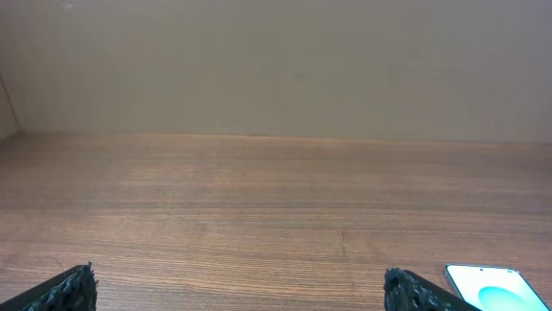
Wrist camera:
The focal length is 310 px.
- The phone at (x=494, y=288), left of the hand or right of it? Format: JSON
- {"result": "right"}
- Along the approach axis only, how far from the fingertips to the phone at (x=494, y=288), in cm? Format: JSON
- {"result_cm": 14.5}
